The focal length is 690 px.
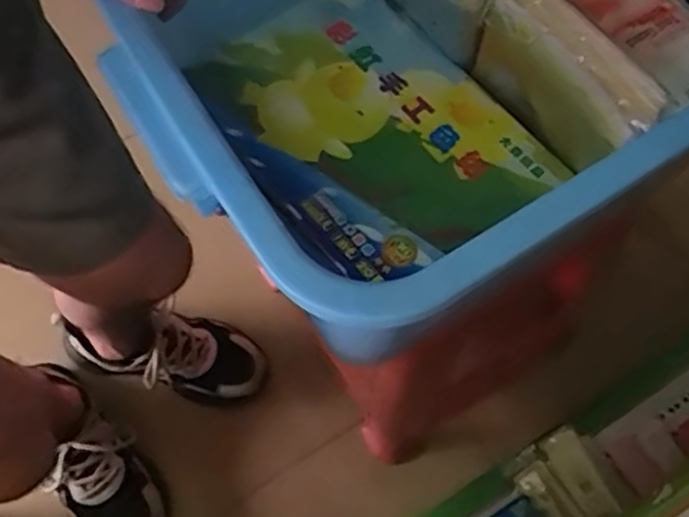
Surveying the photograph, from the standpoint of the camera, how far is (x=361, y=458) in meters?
0.96

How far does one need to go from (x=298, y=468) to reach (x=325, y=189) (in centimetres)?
57.7

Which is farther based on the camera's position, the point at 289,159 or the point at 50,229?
the point at 289,159

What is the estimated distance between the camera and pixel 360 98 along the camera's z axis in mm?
536

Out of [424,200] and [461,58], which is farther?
[461,58]

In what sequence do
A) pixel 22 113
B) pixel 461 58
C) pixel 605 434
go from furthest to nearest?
pixel 605 434, pixel 461 58, pixel 22 113

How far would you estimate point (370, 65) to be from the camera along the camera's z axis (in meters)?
0.55

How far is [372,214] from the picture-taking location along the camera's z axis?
19.38 inches

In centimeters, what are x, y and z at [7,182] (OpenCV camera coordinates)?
(-21.1, -4.8, 44.6)

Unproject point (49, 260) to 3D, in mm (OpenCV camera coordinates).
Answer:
(-199, 1, 481)

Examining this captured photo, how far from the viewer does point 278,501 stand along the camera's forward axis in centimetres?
96.5

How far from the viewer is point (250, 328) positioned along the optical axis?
3.172ft

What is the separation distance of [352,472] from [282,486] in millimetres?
98

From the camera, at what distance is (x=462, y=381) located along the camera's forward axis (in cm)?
82.7

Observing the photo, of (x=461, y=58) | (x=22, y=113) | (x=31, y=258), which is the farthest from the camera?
(x=461, y=58)

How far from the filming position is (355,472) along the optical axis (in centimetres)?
95.7

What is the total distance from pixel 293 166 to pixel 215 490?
2.013ft

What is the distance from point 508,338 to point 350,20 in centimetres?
40.1

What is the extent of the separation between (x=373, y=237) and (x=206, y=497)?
62.7cm

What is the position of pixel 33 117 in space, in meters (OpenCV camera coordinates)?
(-0.195, -0.089, 0.444)

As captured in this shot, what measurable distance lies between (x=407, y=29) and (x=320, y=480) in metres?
0.64

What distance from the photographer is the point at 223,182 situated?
13.71 inches

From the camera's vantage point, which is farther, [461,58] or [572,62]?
[461,58]
